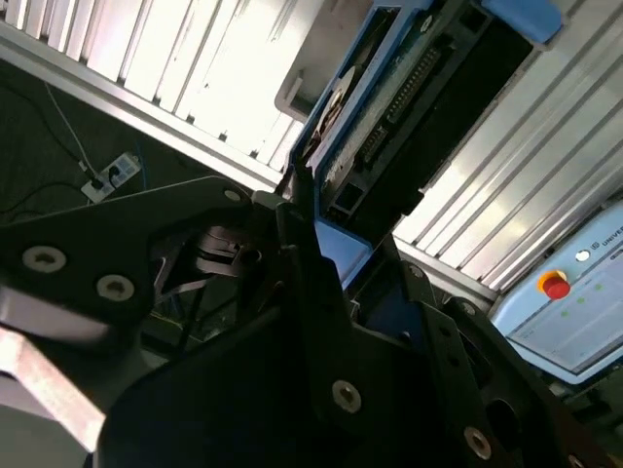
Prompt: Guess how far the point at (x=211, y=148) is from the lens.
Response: 449mm

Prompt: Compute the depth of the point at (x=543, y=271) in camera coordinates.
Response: 498mm

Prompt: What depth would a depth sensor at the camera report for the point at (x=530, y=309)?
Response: 526mm

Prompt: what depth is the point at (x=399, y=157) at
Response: 107mm

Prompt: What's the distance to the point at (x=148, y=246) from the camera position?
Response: 78mm

